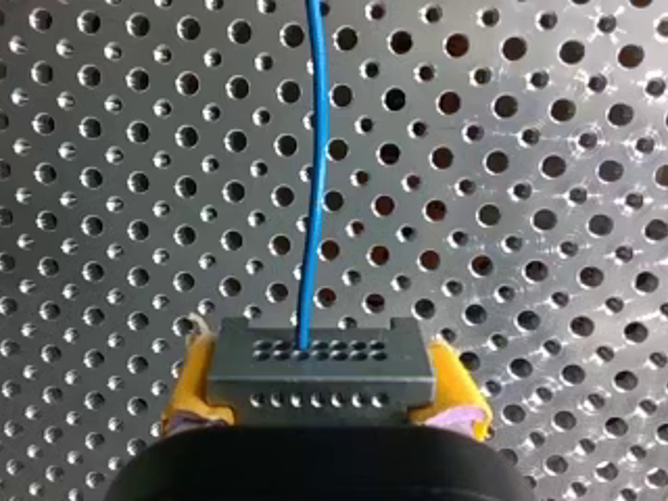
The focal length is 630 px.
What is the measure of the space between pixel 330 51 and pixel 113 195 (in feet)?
0.35

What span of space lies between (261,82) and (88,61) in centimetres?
7.0

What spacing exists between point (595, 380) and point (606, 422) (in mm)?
22

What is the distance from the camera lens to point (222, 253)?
10.16 inches

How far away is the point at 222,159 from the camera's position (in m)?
0.25

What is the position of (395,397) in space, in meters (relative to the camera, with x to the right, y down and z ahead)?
(0.011, 0.026, 0.112)

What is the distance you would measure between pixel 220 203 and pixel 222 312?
0.151 ft

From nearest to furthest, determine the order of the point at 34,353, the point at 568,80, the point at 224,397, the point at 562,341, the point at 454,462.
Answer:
the point at 454,462
the point at 224,397
the point at 568,80
the point at 562,341
the point at 34,353

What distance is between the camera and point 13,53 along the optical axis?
0.820 ft

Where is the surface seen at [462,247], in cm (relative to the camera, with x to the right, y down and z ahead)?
(5.0, -0.1, 24.7)

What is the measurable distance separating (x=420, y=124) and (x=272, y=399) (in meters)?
0.16

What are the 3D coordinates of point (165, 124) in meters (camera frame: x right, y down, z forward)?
(-0.067, -0.050, 0.250)

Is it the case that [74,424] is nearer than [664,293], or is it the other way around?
[664,293]

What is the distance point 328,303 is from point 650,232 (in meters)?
0.13

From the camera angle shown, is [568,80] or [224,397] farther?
[568,80]

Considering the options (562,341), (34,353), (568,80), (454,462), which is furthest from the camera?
(34,353)

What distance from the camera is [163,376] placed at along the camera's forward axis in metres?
0.27

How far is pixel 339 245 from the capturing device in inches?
9.92

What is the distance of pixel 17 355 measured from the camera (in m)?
0.28

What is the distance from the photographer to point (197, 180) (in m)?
0.25

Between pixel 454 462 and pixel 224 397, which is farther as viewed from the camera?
pixel 224 397

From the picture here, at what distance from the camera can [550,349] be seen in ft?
0.83

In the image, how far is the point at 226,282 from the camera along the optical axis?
0.865 ft
